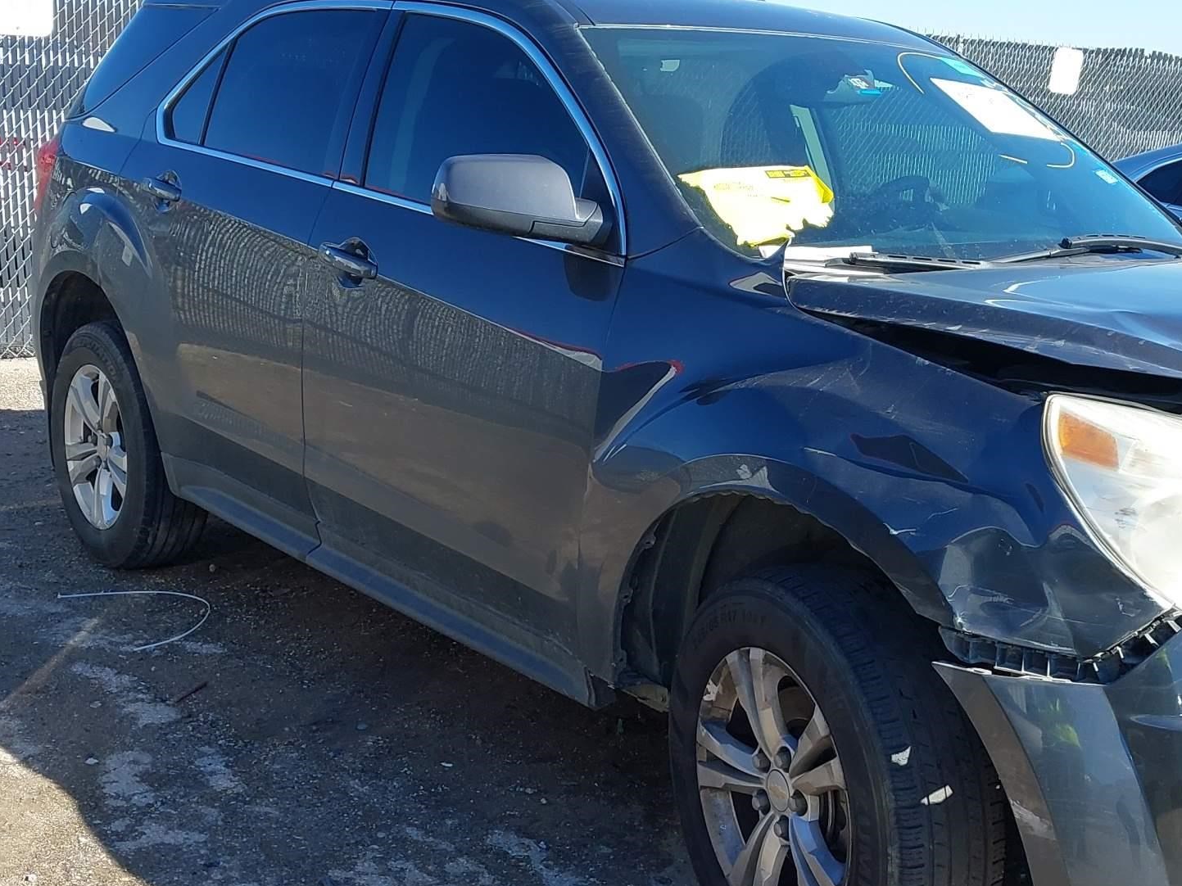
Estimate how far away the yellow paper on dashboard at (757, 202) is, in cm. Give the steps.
Endpoints: (682, 183), (821, 179)
True span ≈ 29.8 cm
Apparent span = √((821 − 682)² + (183 − 179)²) = 139 px
Focal length ≈ 1640 px
Depth = focal length × true span ÷ apparent span = 1640 × 29.8 ÷ 139 = 351.6 cm
